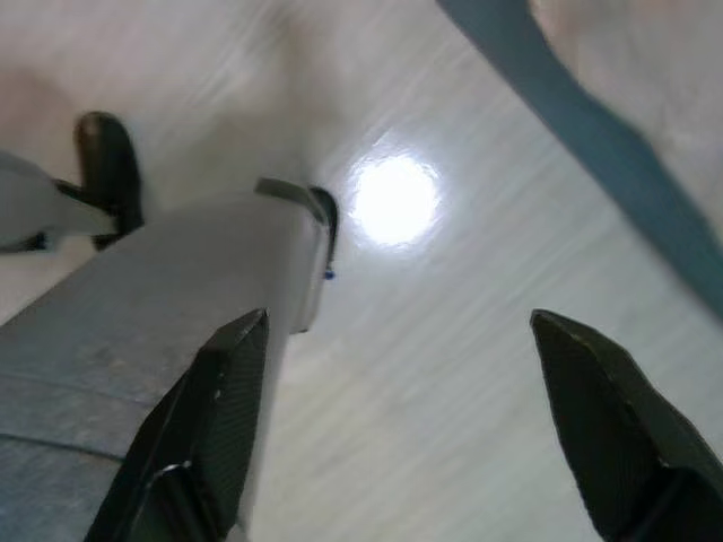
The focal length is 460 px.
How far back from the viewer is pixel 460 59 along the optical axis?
544 millimetres

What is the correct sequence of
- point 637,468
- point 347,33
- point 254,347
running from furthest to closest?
point 347,33 → point 254,347 → point 637,468

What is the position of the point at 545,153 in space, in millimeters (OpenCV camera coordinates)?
(228, -143, 569)

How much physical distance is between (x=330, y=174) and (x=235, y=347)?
0.504 m

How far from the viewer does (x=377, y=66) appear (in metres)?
0.544

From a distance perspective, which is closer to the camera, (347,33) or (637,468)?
(637,468)

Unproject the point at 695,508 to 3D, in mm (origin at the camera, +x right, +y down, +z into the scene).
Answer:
(48, 35, 66)

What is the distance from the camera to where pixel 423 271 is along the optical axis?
603 mm

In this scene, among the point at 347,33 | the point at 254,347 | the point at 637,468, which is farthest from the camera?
the point at 347,33

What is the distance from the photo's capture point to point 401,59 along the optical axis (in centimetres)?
54.3

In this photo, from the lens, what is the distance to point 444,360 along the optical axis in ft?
2.093

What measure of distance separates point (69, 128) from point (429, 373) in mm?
565

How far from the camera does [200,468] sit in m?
0.069

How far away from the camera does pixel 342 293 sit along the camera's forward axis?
0.620 m

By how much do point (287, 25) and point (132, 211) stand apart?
299mm

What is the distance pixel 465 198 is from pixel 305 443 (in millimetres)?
419

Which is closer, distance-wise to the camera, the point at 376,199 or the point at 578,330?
the point at 578,330

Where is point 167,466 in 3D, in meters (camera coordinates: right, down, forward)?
(-0.029, 0.030, 0.068)

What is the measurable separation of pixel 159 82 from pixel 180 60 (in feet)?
0.121

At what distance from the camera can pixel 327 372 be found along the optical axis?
25.69 inches

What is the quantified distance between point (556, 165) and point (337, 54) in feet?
0.992

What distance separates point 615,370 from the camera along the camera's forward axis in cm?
8.2
